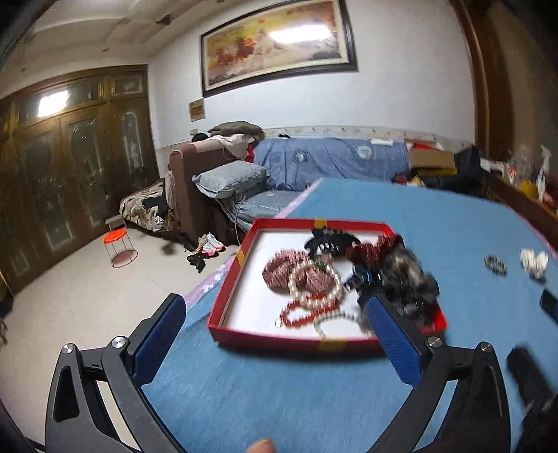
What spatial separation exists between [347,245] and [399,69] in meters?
2.028

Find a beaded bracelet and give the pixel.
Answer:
(495, 265)

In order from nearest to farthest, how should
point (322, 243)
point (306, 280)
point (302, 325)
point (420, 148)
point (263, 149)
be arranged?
point (302, 325)
point (306, 280)
point (322, 243)
point (420, 148)
point (263, 149)

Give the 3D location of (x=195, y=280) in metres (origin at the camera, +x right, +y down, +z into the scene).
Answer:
(-0.625, 0.361, 1.528)

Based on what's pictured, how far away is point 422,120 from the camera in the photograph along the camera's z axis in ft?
4.597

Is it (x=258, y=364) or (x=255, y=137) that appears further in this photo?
(x=255, y=137)

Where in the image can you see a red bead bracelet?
(296, 315)

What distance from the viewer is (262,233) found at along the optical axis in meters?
0.421

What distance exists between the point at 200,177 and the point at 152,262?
930 millimetres

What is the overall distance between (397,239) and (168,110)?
3.646 metres

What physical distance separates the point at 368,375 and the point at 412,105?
82.79 inches

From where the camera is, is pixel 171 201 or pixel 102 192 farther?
pixel 102 192

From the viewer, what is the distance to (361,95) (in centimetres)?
156.8

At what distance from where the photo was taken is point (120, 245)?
2.106 meters

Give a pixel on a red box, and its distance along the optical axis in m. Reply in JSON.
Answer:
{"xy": [230, 289], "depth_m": 0.269}

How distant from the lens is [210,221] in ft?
6.255

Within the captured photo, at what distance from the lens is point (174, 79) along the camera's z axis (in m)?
2.353

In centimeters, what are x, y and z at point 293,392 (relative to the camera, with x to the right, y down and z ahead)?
(1.5, 14.8, 15.8)

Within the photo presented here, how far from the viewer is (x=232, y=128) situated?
1880 mm

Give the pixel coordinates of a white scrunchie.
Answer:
(534, 263)

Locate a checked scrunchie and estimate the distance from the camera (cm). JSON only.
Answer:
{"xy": [283, 270], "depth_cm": 27.1}

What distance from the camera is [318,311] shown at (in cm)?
23.8

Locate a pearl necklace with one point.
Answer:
[316,279]
